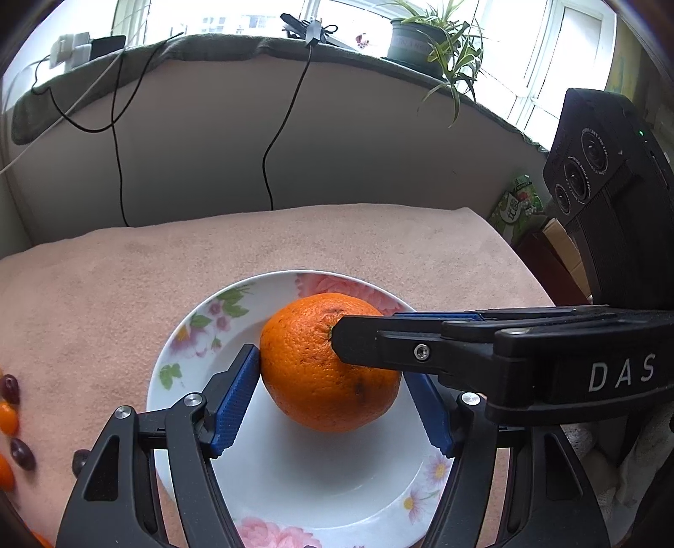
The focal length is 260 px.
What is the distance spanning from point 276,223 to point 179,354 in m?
0.17

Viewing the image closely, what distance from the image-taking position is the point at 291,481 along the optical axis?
0.345 ft

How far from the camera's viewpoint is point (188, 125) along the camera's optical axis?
0.838ft

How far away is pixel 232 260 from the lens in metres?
0.21

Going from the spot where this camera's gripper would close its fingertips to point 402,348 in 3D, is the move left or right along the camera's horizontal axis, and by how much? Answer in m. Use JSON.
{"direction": "right", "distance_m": 0.022}

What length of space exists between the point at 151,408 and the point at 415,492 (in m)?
0.14

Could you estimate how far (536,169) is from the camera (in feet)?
1.95

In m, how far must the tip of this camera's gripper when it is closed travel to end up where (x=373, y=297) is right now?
0.06

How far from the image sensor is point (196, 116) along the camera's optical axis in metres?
0.25

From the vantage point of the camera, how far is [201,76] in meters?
0.22

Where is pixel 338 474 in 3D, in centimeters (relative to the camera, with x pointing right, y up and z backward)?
(0.4, -10.6, -11.3)

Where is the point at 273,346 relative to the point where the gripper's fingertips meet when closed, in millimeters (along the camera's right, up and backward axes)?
(-25, 6, 24)

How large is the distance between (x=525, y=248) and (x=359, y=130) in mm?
629

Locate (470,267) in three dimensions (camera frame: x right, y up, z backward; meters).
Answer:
(0.164, 0.015, -0.275)

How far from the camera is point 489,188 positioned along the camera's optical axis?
0.60 meters

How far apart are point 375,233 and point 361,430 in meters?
0.20

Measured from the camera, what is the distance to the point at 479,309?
0.760 feet

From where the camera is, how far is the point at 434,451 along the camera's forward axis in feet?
0.38

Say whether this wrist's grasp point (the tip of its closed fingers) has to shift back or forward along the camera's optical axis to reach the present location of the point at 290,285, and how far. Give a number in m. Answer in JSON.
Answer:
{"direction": "forward", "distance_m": 0.036}

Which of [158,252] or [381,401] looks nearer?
[381,401]

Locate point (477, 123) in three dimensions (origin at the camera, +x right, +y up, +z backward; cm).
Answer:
(31.2, 33.6, -41.6)

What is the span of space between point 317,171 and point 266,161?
88 mm

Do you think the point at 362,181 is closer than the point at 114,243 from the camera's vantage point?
No

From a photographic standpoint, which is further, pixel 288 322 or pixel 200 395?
pixel 288 322

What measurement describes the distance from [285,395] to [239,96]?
34.1 cm

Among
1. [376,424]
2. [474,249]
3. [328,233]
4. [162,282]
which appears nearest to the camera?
[376,424]

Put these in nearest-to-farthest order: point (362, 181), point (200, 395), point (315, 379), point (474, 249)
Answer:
point (200, 395) → point (315, 379) → point (474, 249) → point (362, 181)
